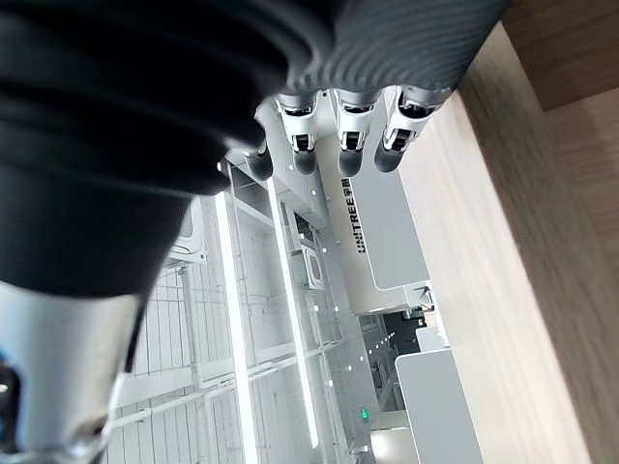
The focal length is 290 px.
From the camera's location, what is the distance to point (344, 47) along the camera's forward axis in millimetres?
65

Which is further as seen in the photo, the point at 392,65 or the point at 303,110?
the point at 303,110

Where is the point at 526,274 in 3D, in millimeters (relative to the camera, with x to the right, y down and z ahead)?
(64, 9, 82)

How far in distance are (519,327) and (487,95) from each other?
0.077m

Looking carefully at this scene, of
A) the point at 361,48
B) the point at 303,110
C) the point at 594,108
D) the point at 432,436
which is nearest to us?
the point at 361,48

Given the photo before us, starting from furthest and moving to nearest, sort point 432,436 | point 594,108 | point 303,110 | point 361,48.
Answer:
point 432,436 → point 303,110 → point 594,108 → point 361,48

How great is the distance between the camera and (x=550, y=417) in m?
0.082

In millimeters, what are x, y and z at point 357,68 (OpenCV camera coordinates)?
(14, -44, 72)

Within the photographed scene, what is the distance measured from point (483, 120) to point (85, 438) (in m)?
0.150

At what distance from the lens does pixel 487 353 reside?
0.397 ft

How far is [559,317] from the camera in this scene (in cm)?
7.9

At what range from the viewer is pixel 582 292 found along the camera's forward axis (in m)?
0.079

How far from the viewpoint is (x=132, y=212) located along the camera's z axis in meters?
0.061

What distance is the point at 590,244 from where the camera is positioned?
8.2 cm

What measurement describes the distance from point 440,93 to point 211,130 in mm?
79

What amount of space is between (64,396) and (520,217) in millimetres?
131

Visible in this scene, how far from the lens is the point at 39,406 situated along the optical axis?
6.7 cm

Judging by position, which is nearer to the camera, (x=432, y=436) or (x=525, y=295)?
(x=525, y=295)

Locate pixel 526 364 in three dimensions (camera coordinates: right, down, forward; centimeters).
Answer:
(7.1, 3.8, 9.0)

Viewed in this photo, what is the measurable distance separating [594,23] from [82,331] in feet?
0.573

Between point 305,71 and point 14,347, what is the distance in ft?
0.294

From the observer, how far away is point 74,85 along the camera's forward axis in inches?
1.69

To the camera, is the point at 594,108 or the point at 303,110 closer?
the point at 594,108
